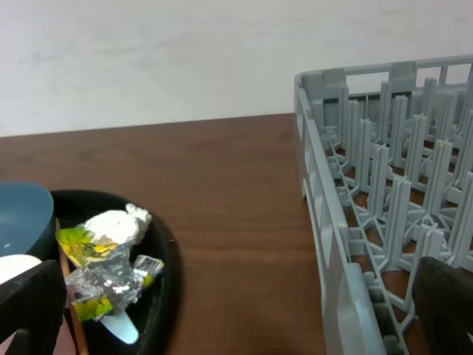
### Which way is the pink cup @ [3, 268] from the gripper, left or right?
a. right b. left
b. left

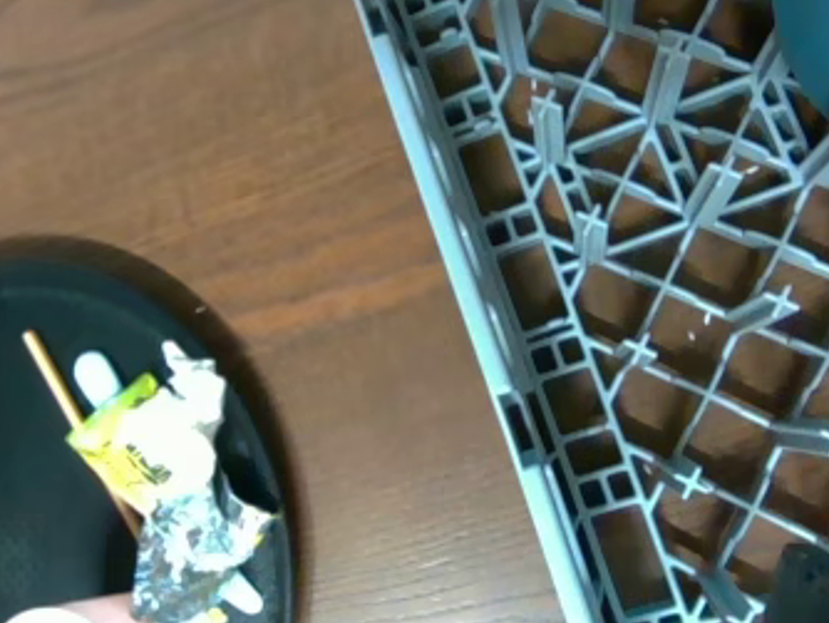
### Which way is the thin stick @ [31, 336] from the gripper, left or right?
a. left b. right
a. left

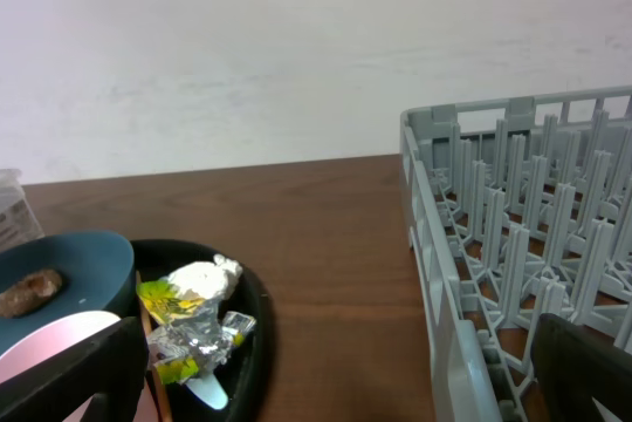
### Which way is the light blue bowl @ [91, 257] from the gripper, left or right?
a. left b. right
a. left

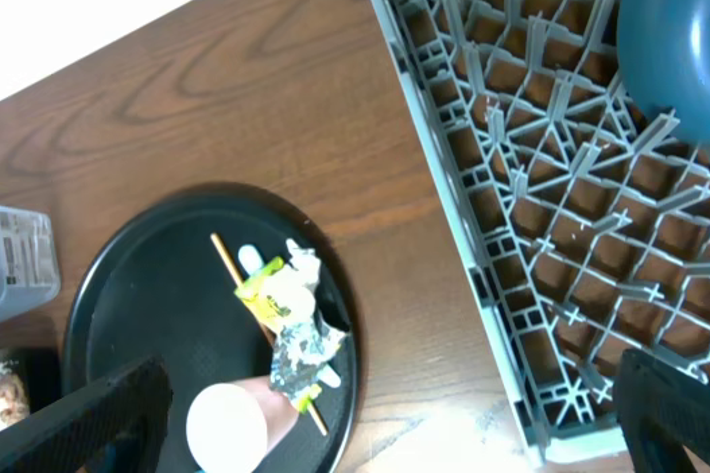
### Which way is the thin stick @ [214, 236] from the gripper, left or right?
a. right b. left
b. left

